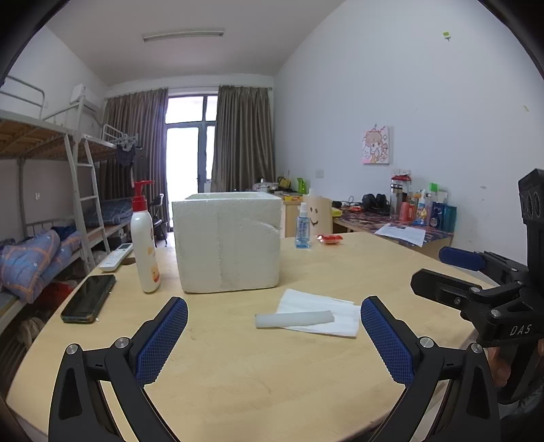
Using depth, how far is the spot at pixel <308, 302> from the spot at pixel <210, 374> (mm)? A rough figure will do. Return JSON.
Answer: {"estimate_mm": 187}
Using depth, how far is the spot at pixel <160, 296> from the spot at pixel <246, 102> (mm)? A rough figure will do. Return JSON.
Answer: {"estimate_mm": 3994}
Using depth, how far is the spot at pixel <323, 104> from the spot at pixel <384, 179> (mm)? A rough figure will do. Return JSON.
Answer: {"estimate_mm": 1273}
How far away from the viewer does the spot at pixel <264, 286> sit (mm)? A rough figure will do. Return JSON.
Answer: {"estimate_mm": 371}
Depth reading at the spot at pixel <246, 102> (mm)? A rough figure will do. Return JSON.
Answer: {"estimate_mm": 3316}
